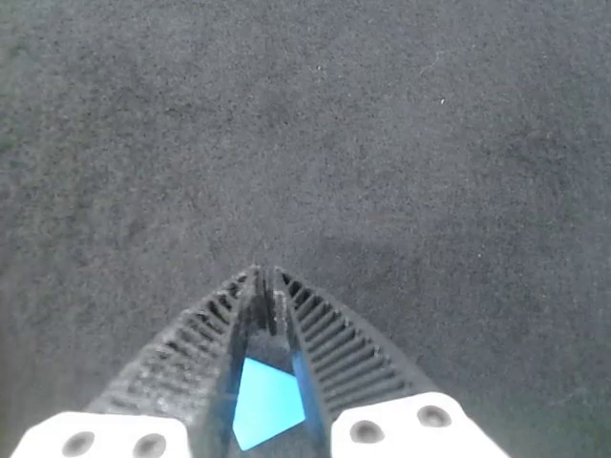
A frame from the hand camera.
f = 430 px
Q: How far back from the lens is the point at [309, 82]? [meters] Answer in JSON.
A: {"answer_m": 0.162}
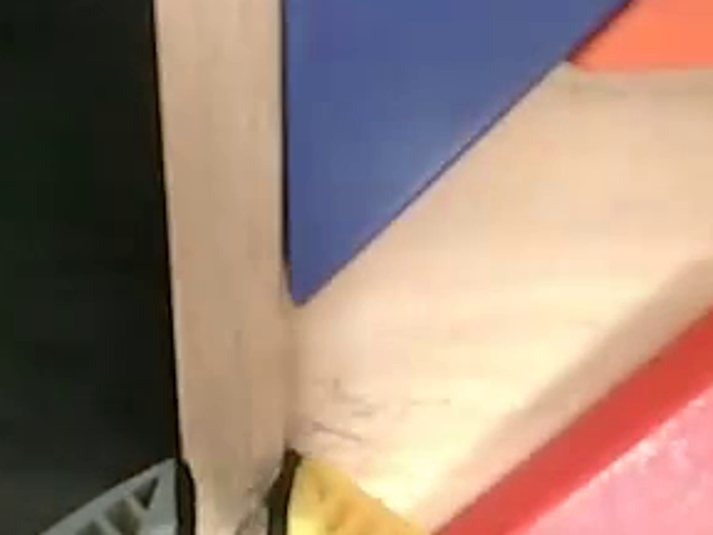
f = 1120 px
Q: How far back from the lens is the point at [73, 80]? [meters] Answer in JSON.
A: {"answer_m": 0.095}
